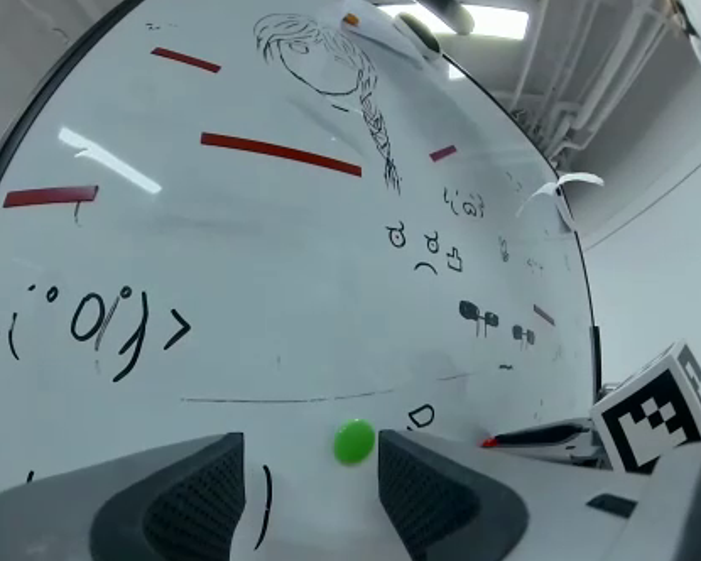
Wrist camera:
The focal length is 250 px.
The picture puts the green magnet @ (355, 443) at a depth of 0.149 m.
Relative to the camera, the whiteboard @ (272, 266) sits at a depth of 0.151 m.
From the viewpoint of this photo, point (289, 524) is 0.111 m away.
The direct distance between the whiteboard @ (272, 266) and point (455, 93) works out to 0.506 m.
The distance between the camera and point (426, 502) comes out to 0.060 m.
Seen from the camera, point (188, 276) lies at a depth of 0.122 m.
